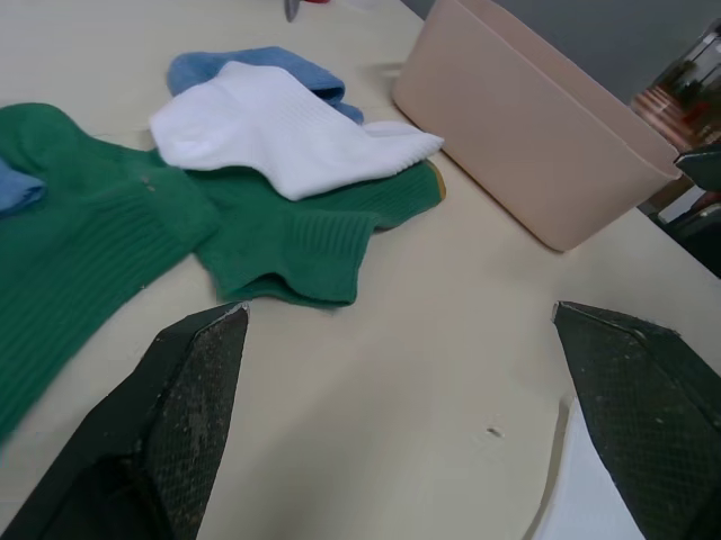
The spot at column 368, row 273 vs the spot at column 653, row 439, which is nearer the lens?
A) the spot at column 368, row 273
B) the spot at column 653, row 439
B)
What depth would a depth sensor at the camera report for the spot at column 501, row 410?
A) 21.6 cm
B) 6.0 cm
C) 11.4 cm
A)
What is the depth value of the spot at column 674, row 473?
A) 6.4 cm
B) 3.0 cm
A)
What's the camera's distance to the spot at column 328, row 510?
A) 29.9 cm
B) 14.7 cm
B)
